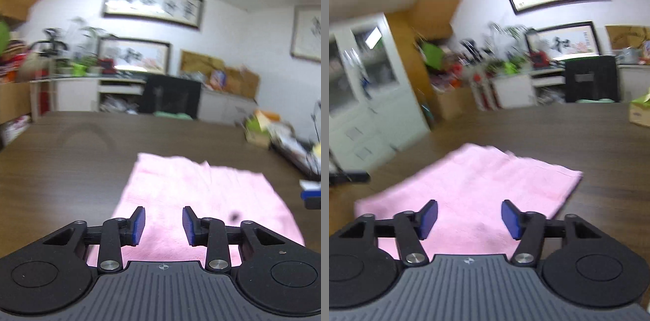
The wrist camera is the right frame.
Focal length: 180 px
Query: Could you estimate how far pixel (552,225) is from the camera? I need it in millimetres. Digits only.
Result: 84
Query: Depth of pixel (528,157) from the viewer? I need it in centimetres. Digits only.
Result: 35.7
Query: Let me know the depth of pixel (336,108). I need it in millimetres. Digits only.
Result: 949
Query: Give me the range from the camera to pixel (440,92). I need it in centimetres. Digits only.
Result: 221.9
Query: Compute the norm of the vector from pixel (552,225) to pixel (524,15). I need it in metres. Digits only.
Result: 2.274
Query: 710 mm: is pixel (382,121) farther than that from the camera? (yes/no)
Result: Yes
